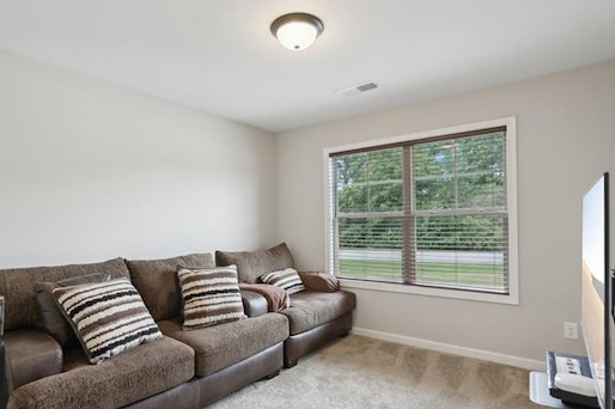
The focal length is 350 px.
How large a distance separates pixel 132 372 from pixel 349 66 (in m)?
2.55

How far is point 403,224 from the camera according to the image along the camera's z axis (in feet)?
12.3

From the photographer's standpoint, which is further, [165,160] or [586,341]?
[165,160]

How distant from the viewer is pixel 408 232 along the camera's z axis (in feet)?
12.2

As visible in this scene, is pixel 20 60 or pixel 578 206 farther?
pixel 578 206

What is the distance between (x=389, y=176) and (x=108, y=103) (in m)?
2.78

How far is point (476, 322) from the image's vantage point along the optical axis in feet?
10.7

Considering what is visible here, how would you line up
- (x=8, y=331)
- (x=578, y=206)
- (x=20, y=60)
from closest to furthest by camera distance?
(x=8, y=331) < (x=20, y=60) < (x=578, y=206)

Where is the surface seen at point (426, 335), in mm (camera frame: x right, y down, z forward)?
(1161, 1292, 3480)

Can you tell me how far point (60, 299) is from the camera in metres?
1.95

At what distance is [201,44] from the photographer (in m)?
2.37

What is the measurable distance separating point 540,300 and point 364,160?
210 centimetres

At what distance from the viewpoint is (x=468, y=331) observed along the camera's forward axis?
328 centimetres

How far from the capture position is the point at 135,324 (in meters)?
2.08

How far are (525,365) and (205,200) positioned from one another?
3307 mm

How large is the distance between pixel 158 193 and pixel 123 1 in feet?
5.61

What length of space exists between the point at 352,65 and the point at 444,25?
27.9 inches

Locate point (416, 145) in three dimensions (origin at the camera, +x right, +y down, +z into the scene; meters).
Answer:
(1.10, -0.59, 3.69)

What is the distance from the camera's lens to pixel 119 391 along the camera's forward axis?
1.72 meters

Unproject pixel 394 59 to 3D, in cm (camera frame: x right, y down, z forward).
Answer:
(63, -107, 270)

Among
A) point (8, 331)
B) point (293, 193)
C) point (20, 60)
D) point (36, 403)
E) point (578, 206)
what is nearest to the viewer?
point (36, 403)

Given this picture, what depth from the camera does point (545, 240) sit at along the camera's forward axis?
3009mm

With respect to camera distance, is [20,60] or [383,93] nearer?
[20,60]
